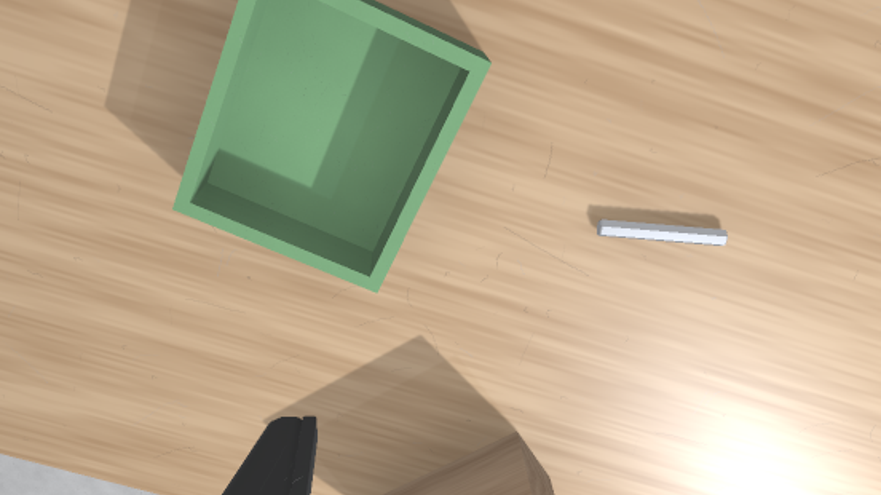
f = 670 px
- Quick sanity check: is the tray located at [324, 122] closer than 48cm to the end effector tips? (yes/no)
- Yes
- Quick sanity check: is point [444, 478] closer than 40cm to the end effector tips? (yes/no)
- Yes
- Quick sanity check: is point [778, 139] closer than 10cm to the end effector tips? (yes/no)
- No
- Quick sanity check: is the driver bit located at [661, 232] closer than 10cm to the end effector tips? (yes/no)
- No
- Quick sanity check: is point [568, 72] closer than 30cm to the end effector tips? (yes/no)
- Yes
